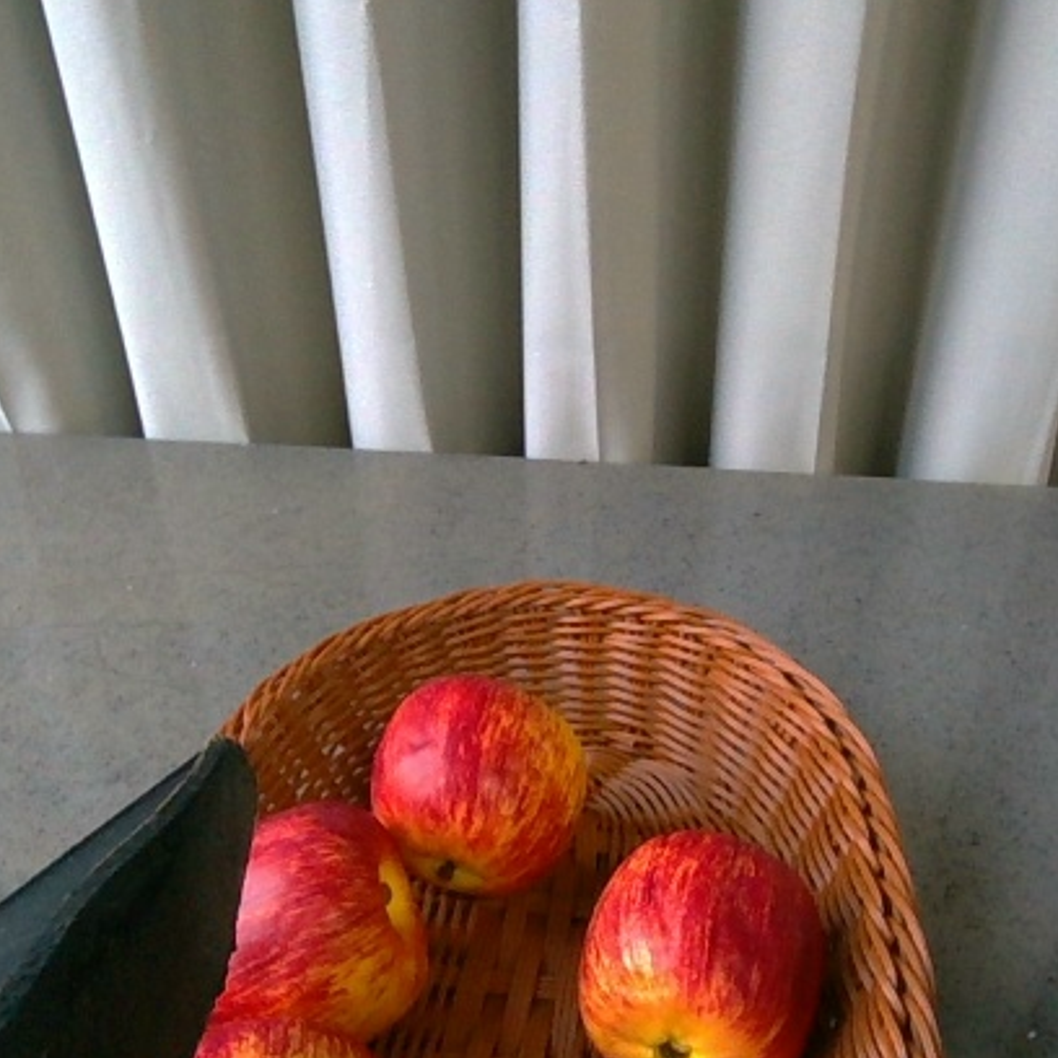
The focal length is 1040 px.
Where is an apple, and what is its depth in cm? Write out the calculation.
Pixel: (701, 978)
Endpoints: (585, 946), (821, 994)
Size in pixels = sqrt((821 - 585)^2 + (994 - 946)^2) = 241 px
Actual size ≈ 6.8 cm
Distance from the camera = focal length * actual size / size in pixels = 1040 * 6.8 / 241 = 29.3 cm
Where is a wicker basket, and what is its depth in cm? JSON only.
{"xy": [706, 727], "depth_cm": 41.7}
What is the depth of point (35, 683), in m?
0.505
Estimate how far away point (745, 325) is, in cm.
63.7
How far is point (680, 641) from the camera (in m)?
0.420
